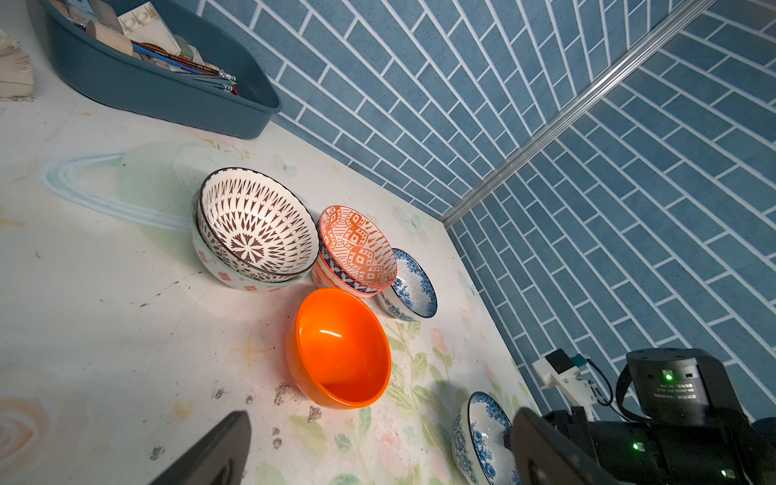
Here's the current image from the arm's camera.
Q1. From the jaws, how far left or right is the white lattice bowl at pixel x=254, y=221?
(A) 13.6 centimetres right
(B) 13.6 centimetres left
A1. (B)

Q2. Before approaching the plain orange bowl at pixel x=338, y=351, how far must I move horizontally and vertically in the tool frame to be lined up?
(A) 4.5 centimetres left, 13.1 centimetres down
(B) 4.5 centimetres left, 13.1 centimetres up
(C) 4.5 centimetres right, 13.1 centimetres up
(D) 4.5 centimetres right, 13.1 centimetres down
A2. (A)

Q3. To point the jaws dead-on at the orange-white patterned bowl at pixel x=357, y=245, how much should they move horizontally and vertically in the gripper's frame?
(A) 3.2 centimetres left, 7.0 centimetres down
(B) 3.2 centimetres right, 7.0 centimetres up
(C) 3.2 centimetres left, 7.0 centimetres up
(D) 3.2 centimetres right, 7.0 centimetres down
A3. (A)

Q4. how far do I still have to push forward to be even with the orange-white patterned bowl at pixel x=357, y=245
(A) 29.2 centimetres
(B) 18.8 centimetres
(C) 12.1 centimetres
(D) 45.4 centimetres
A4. (A)

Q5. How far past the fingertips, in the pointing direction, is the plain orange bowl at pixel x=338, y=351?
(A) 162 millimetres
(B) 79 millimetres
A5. (A)

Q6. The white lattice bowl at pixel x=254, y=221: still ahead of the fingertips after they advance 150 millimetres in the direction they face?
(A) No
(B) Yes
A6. (B)

